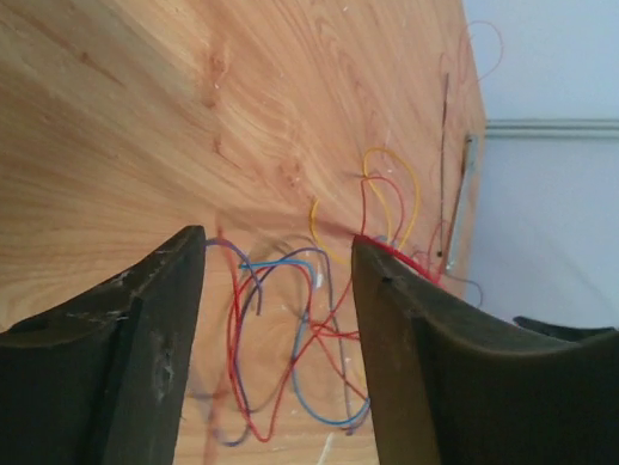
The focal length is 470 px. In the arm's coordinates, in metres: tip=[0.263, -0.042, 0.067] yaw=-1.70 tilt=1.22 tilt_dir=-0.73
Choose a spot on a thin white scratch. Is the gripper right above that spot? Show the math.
Thin white scratch: pixel (330, 440)
Spot straight below the gripper: (144, 227)
Offset right in the picture ≈ 0.197 m
Offset up in the picture ≈ -0.175 m
Picture right, in the arm's axes = (cos(yaw), sin(yaw)) = (cos(-1.70), sin(-1.70)) = (-0.129, -0.992)
Picture up, in the arm's axes = (-sin(yaw), cos(yaw)) = (0.992, -0.129)
Move = offset right * picture right + offset up * picture up = 0.197 * (-0.129, -0.992) + (-0.175) * (0.992, -0.129) = (-0.199, -0.173) m
Goal = tip + move = (0.263, -0.042) + (-0.199, -0.173) = (0.064, -0.215) m
Length of the move = sqrt((-0.199)^2 + (-0.173)^2) = 0.264 m
Lined up (within 0.02 m)? 0.264 >= 0.02, so no
